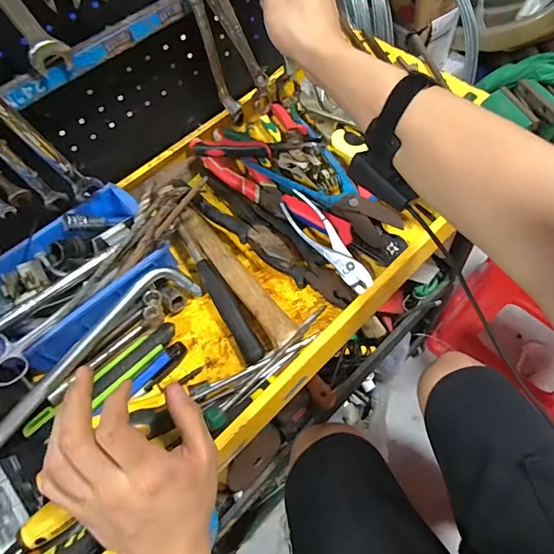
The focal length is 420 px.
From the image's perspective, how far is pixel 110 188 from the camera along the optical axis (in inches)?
21.71

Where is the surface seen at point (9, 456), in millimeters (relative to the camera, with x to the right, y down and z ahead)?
(-257, 172, 462)

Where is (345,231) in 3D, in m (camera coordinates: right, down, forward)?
(0.085, -0.057, 0.502)

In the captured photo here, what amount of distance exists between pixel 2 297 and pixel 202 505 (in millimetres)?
346

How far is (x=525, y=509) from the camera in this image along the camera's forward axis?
1.589 feet

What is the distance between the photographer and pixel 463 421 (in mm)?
579

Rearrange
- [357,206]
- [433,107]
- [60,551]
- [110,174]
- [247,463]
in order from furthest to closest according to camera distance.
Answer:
[247,463]
[110,174]
[357,206]
[60,551]
[433,107]

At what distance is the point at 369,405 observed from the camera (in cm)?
100.0

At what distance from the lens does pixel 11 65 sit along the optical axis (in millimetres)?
389

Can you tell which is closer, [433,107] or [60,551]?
[433,107]

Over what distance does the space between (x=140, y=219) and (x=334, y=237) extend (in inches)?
8.99

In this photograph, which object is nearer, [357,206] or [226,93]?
[357,206]

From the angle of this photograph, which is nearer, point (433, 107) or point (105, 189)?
point (433, 107)

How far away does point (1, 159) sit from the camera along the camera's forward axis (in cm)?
43.7

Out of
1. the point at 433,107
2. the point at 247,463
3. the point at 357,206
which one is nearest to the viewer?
the point at 433,107

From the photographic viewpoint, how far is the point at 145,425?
0.404 meters

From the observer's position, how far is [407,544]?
1.680ft

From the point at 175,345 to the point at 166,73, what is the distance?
12.91 inches

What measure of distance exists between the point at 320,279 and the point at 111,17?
353 mm

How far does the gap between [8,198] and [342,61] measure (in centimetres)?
37.3

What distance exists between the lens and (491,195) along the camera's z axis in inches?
10.31

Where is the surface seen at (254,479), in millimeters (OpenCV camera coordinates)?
(-30, 307, 687)

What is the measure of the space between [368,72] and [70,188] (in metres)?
0.363
